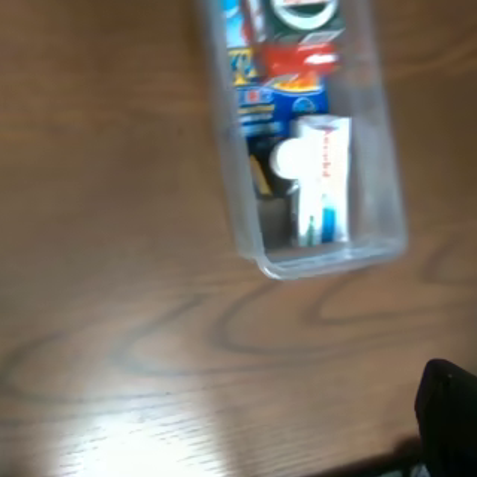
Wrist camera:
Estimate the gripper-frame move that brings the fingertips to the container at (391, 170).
0.179 metres right, 0.075 metres down and 0.319 metres forward
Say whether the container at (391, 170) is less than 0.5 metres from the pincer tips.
Yep
